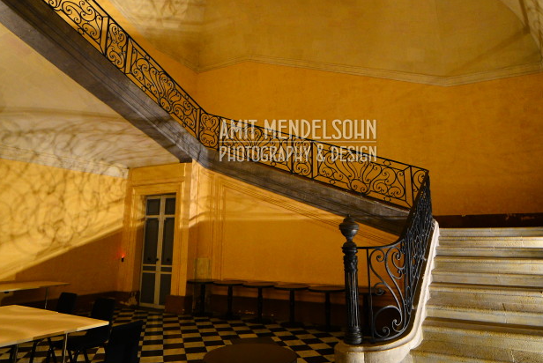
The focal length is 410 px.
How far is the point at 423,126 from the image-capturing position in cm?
705

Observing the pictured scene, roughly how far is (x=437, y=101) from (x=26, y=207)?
719 cm

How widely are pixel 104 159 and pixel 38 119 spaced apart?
205 cm

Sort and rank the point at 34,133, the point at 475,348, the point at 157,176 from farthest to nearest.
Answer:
the point at 157,176 → the point at 34,133 → the point at 475,348

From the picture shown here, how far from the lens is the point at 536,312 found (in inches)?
128

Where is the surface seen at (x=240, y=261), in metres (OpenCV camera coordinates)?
(-0.51, 1.34, 7.30)

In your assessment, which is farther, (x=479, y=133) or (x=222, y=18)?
(x=222, y=18)

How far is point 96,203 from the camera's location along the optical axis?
317 inches

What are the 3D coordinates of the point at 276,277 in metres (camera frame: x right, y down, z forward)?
(0.11, 1.56, 6.97)

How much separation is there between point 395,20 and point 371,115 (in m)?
1.84

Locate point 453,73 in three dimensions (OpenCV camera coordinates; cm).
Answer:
(328, -195, 689)

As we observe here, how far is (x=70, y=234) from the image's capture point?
24.9 ft

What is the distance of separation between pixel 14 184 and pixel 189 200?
2736 millimetres

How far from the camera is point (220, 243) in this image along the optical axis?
746cm

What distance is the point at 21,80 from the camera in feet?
16.7

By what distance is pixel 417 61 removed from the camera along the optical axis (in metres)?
7.13

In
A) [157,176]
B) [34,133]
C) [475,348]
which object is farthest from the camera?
[157,176]

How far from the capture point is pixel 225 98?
29.0 ft

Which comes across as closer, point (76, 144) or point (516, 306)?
point (516, 306)

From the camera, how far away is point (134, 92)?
5.59m

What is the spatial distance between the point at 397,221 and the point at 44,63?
195 inches

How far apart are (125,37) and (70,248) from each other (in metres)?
3.86
